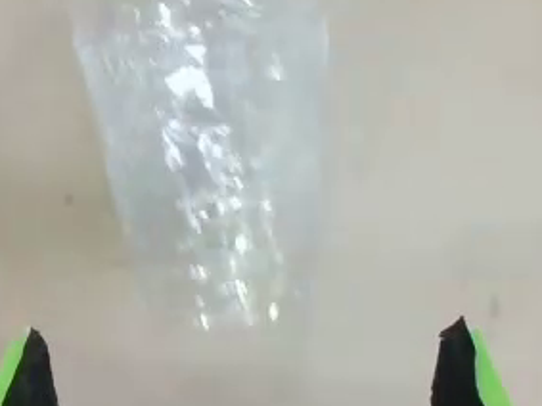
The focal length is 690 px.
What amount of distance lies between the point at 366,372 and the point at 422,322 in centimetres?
3.2

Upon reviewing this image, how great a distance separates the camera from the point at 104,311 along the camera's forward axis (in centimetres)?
25.2

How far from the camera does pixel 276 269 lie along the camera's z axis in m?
0.270

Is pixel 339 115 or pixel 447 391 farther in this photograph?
pixel 339 115

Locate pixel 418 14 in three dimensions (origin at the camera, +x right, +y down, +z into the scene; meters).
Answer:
(0.061, -0.075, 0.271)

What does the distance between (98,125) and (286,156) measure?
0.235 feet

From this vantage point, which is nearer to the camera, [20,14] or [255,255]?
[20,14]

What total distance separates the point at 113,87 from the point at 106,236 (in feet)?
0.179

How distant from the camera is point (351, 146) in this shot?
0.272m

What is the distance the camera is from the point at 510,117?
11.47 inches

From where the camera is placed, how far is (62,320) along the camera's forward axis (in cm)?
24.8

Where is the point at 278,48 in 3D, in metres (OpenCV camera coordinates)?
(0.003, -0.058, 0.257)

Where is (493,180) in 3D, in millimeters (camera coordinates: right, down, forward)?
(97, -9, 294)

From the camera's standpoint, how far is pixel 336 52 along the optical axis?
0.263m

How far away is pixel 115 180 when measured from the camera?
24.7cm

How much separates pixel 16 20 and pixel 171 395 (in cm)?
15.4

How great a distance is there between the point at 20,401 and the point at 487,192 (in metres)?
0.230

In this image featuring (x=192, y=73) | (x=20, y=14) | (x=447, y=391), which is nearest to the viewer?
(x=447, y=391)

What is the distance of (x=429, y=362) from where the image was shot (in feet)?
0.982

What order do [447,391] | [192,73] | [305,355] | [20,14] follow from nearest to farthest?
[447,391], [20,14], [192,73], [305,355]

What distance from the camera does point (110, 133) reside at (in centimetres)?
24.4

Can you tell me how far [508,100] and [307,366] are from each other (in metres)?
0.142

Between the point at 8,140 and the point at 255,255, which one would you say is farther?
the point at 255,255
